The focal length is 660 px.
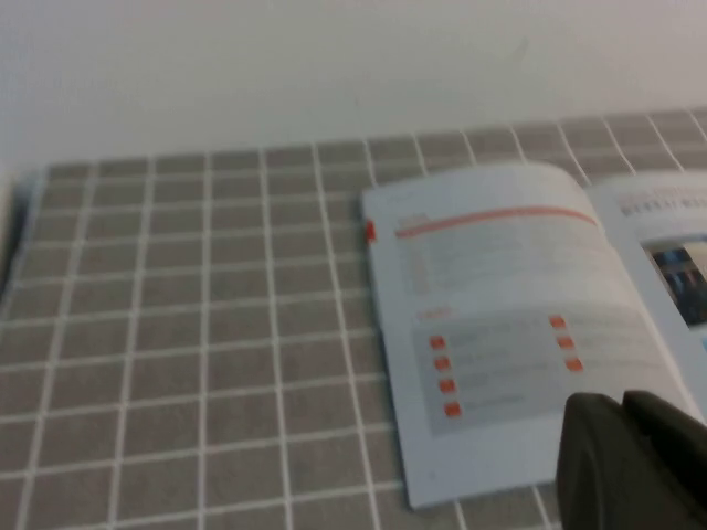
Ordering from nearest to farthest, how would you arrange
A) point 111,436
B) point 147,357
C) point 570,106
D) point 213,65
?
1. point 111,436
2. point 147,357
3. point 213,65
4. point 570,106

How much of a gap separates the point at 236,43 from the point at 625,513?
1.726 ft

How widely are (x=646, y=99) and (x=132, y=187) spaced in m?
0.505

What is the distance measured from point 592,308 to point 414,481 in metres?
0.174

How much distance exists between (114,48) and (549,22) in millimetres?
363

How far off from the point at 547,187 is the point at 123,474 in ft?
1.250

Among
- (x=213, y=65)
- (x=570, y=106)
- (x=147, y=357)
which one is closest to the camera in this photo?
(x=147, y=357)

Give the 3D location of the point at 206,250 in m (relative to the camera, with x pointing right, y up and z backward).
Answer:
(-0.113, 0.019, -0.523)

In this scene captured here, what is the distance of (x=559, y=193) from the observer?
54.3 centimetres

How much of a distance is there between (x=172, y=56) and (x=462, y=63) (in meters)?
0.250

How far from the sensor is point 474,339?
1.455ft

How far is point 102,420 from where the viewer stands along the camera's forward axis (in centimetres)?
41.4

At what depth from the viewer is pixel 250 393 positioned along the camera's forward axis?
1.416 feet

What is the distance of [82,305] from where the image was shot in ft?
1.566

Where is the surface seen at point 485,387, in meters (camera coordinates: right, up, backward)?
(0.085, -0.071, -0.419)

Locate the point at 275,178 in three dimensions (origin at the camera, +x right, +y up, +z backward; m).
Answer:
(-0.066, 0.085, -0.590)

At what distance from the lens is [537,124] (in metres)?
0.665

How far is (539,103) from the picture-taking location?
652 millimetres

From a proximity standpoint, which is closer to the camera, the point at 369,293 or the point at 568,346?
the point at 568,346

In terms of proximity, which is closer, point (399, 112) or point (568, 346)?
point (568, 346)

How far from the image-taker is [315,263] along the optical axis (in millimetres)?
517

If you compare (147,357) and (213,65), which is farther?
(213,65)

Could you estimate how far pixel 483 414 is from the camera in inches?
16.05
